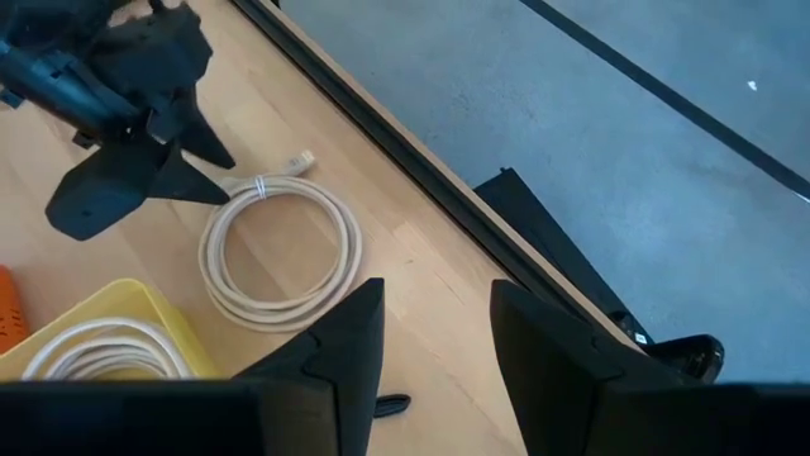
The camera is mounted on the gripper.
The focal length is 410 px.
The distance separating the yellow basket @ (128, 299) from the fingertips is 11.7 inches.
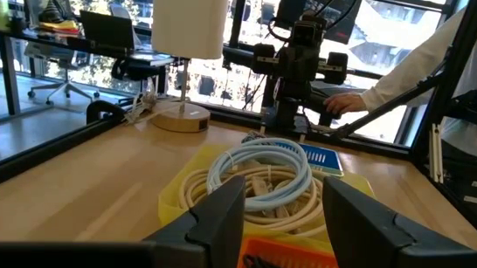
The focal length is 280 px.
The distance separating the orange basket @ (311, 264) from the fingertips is 7.7 inches.
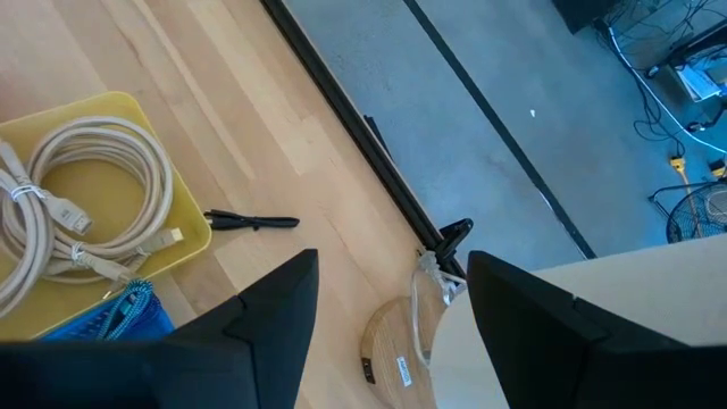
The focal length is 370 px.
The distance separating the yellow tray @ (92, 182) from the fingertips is 16.5 inches.
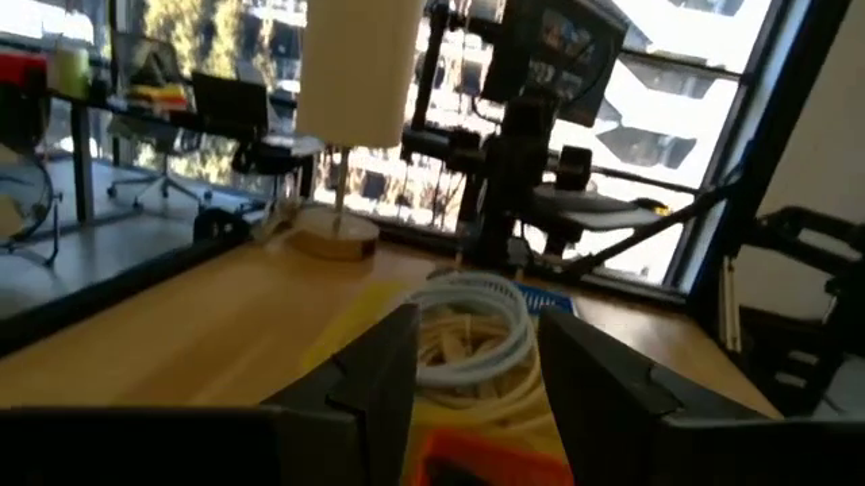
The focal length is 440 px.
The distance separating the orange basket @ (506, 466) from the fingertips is 7.9 inches.
